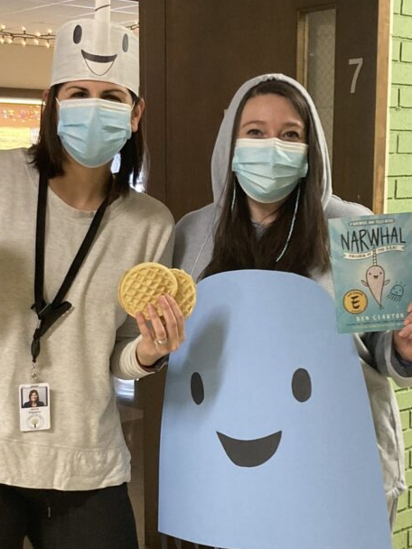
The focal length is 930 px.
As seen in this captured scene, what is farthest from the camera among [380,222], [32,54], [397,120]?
[32,54]

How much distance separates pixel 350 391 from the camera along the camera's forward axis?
69.6 inches

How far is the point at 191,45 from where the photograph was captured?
126 inches

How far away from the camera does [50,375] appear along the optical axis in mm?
1732

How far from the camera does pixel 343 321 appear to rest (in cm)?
164

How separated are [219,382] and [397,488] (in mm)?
451

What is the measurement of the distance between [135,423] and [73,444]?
3883 mm

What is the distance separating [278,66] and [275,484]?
154cm

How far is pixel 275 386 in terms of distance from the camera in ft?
5.79

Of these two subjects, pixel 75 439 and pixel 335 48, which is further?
pixel 335 48

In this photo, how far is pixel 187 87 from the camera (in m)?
3.22

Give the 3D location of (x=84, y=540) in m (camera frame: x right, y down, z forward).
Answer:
(-0.24, 0.52, 1.79)

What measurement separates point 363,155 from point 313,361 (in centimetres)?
98

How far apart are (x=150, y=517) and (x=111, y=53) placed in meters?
2.27

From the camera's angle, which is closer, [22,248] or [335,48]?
[22,248]

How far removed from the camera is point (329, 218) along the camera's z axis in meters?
1.84

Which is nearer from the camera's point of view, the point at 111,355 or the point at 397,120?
the point at 111,355

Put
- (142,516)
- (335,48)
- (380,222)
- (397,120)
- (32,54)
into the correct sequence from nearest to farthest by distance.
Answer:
(380,222), (335,48), (397,120), (142,516), (32,54)

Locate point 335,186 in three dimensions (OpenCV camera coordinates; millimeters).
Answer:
(372, -251, 2689)

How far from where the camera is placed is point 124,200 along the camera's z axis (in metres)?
1.85

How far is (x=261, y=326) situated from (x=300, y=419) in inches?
7.6

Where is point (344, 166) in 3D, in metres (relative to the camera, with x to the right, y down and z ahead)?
(0.39, -0.30, 2.65)

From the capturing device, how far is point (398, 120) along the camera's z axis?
312 centimetres
